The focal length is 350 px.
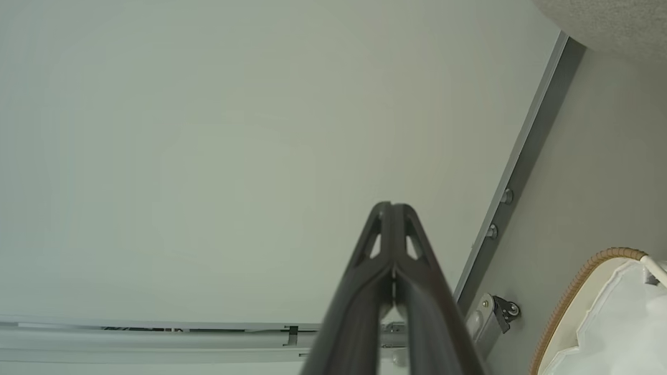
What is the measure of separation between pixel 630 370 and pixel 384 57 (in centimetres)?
57.1

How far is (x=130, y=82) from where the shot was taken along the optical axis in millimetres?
588

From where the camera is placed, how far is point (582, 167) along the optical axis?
57.5cm

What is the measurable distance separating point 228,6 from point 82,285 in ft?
2.14

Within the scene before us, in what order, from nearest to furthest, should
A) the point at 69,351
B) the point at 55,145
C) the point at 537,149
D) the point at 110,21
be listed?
the point at 110,21 → the point at 55,145 → the point at 537,149 → the point at 69,351

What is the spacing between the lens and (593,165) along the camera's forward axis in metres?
0.55

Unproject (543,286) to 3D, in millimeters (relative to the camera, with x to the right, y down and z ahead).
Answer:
(419, 199, 650)

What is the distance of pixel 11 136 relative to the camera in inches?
24.43

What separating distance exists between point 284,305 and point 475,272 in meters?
0.50

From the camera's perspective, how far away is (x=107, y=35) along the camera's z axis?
0.55 meters

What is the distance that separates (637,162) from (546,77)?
0.22m

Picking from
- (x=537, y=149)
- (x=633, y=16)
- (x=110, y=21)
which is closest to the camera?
(x=633, y=16)

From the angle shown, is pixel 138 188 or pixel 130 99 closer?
pixel 130 99

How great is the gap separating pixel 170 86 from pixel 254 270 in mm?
412

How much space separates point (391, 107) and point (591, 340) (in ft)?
1.53

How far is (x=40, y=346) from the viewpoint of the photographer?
0.79 meters

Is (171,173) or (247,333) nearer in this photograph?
(171,173)

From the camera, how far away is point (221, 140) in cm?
64.7

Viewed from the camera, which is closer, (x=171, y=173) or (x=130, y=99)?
(x=130, y=99)

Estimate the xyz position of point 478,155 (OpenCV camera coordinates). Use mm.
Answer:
(293, -65, 676)

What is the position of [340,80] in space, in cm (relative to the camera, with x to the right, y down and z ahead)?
(1.4, -18.3, 60.1)

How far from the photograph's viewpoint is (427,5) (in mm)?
540

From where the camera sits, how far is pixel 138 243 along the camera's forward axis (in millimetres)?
745
